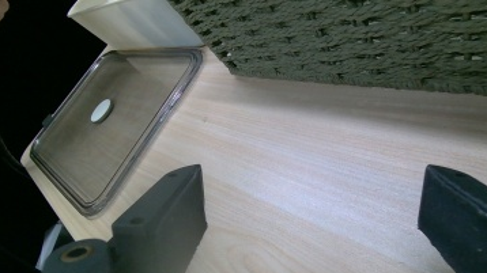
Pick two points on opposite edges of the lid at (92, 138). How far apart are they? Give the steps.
True span ≈ 20.7 cm
Endpoints: (58, 189), (154, 49)
Span in the image = √((154 − 58)² + (189 − 49)²) = 170 px
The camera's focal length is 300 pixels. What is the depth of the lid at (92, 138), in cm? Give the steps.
Distance = focal length × true span / span in the image = 300 × 20.7 / 170 = 36.5 cm
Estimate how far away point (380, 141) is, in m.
0.162
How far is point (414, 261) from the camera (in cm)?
12.6
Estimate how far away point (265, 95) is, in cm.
23.0
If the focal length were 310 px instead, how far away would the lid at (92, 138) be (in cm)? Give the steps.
Distance = focal length × true span / span in the image = 310 × 20.7 / 170 = 37.7 cm
